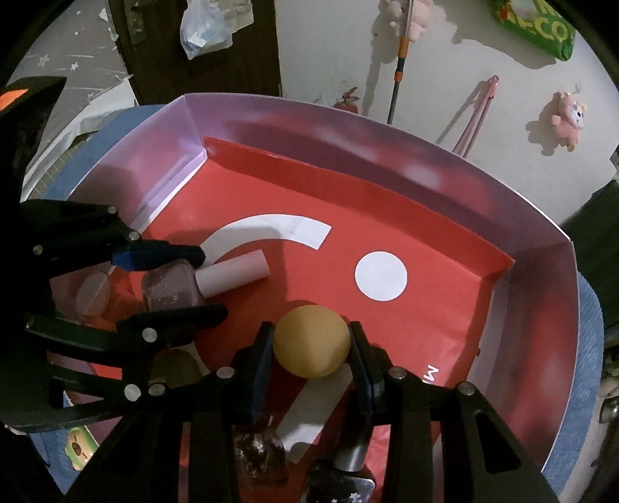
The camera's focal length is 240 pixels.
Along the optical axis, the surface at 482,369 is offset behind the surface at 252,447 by 2.5 cm.
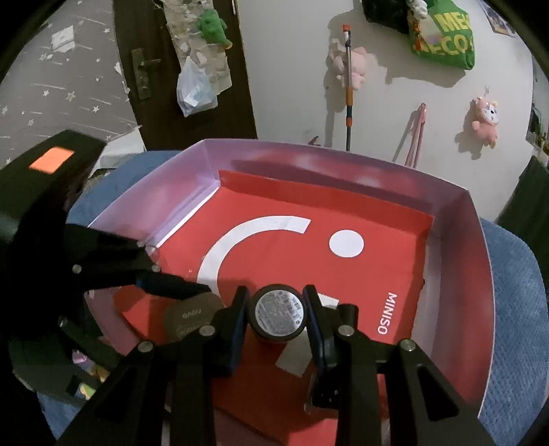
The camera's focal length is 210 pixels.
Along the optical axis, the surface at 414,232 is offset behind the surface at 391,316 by 3.9 cm.
